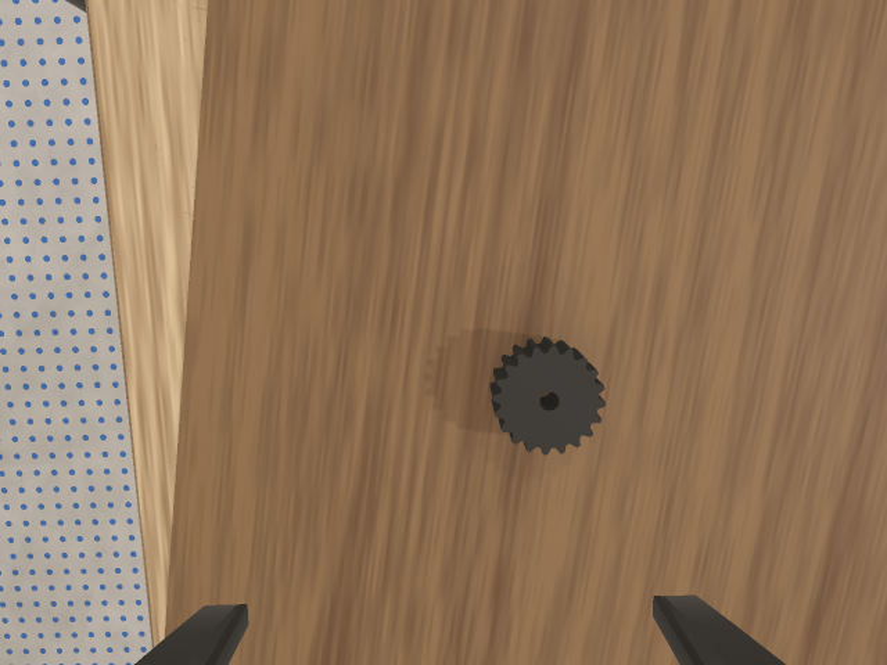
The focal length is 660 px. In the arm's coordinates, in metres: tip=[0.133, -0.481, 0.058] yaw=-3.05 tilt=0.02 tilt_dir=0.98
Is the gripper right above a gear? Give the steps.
Gear: at (552, 410)
Where the gripper would land: (451, 399)
Error right in the image ≈ 0.036 m
Error up in the image ≈ 0.001 m
Image right, in the arm's axes = (cos(yaw), sin(yaw)) = (cos(-3.05), sin(-3.05)) = (-0.996, -0.091)
Image up, in the arm's axes = (-sin(yaw), cos(yaw)) = (0.091, -0.996)
Move = error right * image right + error up * image up = 0.036 * (-0.996, -0.091) + 0.001 * (0.091, -0.996) = (-0.036, -0.004) m
New position = tip + move = (0.133, -0.481) + (-0.036, -0.004) = (0.097, -0.485) m
Length of the move = sqrt((-0.036)^2 + (-0.004)^2) = 0.036 m
Lined up (within 0.02 m)? 0.036 >= 0.02, so no
